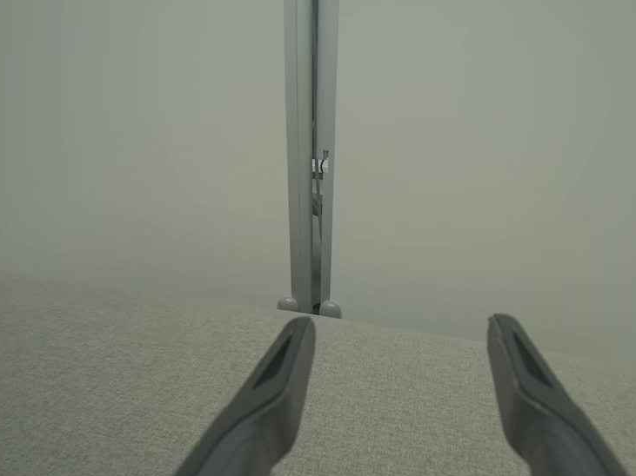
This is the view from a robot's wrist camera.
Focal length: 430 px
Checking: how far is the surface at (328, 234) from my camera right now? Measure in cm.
72.2
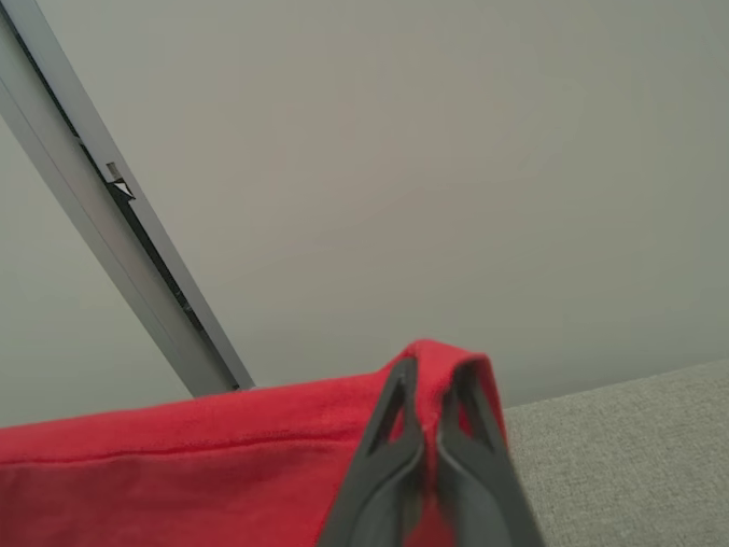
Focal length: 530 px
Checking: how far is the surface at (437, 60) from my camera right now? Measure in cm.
40.8
